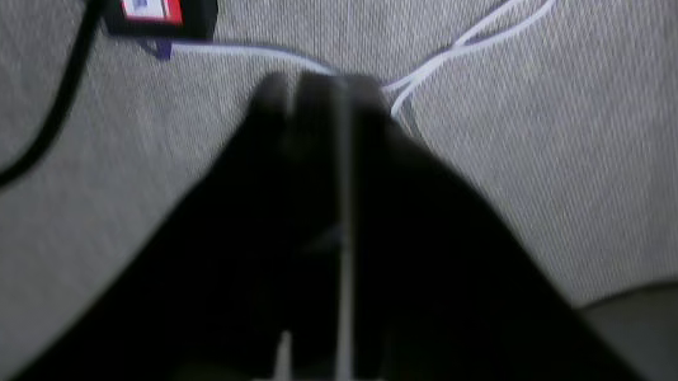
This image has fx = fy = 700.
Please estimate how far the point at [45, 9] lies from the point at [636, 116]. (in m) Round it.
I'd say 0.50m.

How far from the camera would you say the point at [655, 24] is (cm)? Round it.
It's 55cm away.

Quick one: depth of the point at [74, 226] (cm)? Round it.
Approximately 68cm.

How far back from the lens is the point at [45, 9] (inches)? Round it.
It's roughly 20in from the lens.

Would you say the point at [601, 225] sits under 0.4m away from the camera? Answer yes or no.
no

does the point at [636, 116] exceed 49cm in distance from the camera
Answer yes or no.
yes

